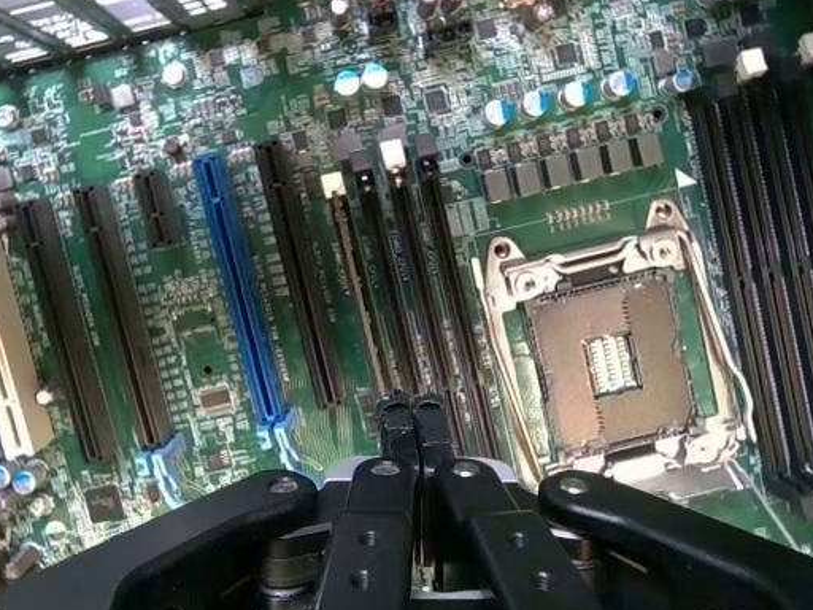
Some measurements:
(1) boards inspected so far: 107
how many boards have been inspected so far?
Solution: 107 boards have been inspected so far.
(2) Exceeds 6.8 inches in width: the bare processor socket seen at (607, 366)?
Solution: No
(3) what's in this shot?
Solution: A black gripper with its jaws together is over a green circuit board that has rows of long slots, one of them blue, and a square socket in a metal frame.
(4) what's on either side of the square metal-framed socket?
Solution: banks of long dark memory slots
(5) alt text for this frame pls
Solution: Wrist-camera view of a black gripper above a green motherboard.
